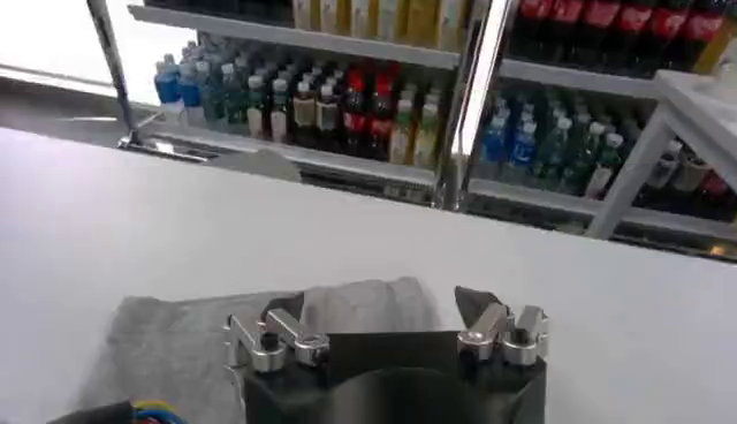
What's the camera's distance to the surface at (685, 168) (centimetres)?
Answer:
97.4 centimetres
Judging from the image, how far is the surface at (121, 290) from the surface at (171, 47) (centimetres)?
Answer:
193.1 centimetres
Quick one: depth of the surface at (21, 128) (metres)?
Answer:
1.857 metres
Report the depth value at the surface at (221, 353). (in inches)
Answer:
7.8 inches
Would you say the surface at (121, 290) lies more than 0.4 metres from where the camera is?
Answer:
Nope
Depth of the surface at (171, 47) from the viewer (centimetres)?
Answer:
176.7 centimetres
